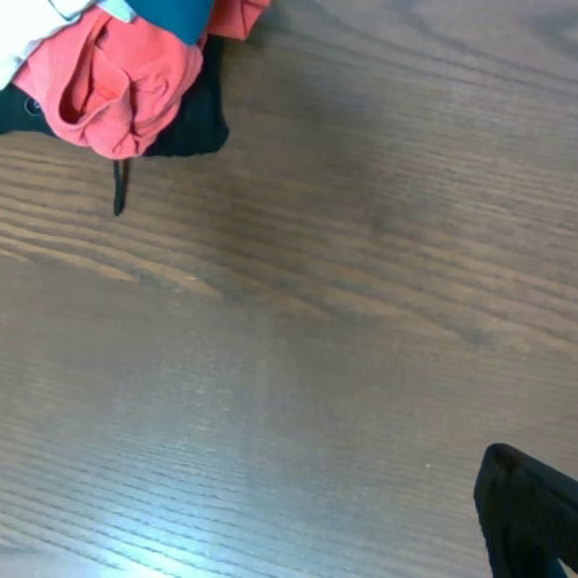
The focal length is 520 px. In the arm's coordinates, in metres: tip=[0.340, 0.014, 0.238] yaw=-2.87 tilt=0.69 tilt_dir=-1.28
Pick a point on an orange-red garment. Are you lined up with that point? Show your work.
Orange-red garment: pixel (108, 73)
Where the gripper would land if lowered vertically: (219, 432)
Offset right in the picture ~ -0.063 m
Offset up in the picture ~ 0.193 m
Picture right, in the arm's axes = (cos(yaw), sin(yaw)) = (cos(-2.87), sin(-2.87)) = (-0.963, -0.268)
Picture up, in the arm's axes = (-sin(yaw), cos(yaw)) = (0.268, -0.963)
Move = offset right * picture right + offset up * picture up = -0.063 * (-0.963, -0.268) + 0.193 * (0.268, -0.963) = (0.112, -0.169) m
New position = tip + move = (0.340, 0.014) + (0.112, -0.169) = (0.452, -0.155) m
Length of the move = sqrt(0.112**2 + (-0.169)**2) = 0.203 m
Lined up (within 0.02 m)? 0.203 >= 0.02, so no
